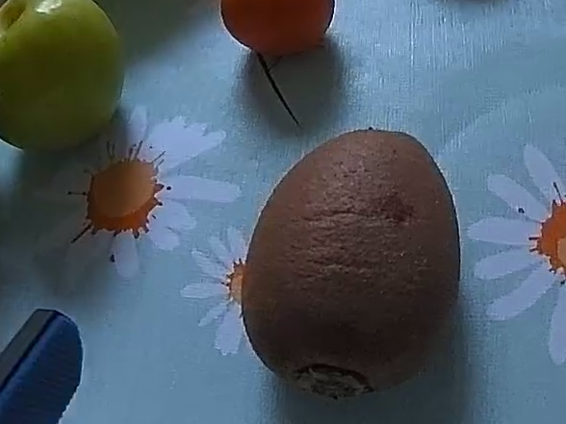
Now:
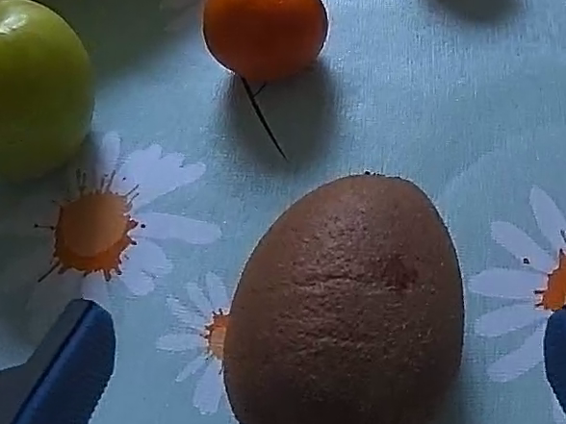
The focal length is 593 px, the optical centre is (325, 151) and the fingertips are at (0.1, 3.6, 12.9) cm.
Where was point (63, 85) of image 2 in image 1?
[95, 60]
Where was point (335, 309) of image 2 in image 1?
[339, 240]
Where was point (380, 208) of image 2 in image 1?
[380, 154]
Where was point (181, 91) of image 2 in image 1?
[201, 70]
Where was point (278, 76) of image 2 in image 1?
[290, 51]
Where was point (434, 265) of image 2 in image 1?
[430, 203]
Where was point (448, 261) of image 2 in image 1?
[442, 200]
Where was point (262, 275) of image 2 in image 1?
[275, 215]
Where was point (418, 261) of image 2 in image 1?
[414, 198]
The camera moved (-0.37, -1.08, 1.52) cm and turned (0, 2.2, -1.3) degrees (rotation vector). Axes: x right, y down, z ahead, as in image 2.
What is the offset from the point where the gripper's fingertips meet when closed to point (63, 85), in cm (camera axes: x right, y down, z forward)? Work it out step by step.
In image 1: (95, 60)
Lens distortion: significant, but it mostly cancels in the depth
With the camera's turn undone = (95, 60) rotated by (0, -2.2, 1.3) degrees = (71, 53)
Disparity in y = 53 - 85 = -32 px
Pixels from centre = 53 - 151 = -98 px
Depth = (focal length * move down - pixels from centre * move ahead) / disparity = (593 * (-1.08) - (-98) * 1.52) / (-32) = (-640.44 - (-148.96)) / (-32) = -491.48 / (-32) = 15.4 cm
Right of the camera ~ -7.3 cm
Down from the camera ~ -1.8 cm
Offset = (right, down, depth) - fingertips = (-7.3, -1.8, 15.4) - (0.1, 3.6, 12.9) = (-7.4, -5.4, 2.5) cm
Would the fingertips close on that exact spot? no
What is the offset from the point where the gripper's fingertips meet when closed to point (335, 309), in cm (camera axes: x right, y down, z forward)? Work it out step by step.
In image 1: (339, 240)
Lens distortion: small
With the camera's turn undone = (339, 240) rotated by (0, -2.2, 1.3) degrees = (314, 240)
Disparity in y = 240 - 309 = -69 px
Pixels from centre = 240 - 151 = 89 px
Depth = (focal length * move down - pixels from centre * move ahead) / disparity = (593 * (-1.08) - 89 * 1.52) / (-69) = (-640.44 - 135.28) / (-69) = -775.72 / (-69) = 11.2 cm
Right of the camera = (x - centre x) * depth / focal length = (335 - 325) * 11.2 / 593 = 0.2 cm
Down from the camera = (y - centre y) * depth / focal length = (309 - 151) * 11.2 / 593 = 3.0 cm
Offset = (right, down, depth) - fingertips = (0.2, 3.0, 11.2) - (0.1, 3.6, 12.9) = (0.1, -0.6, -1.7) cm
Would the fingertips close on that exact spot? yes
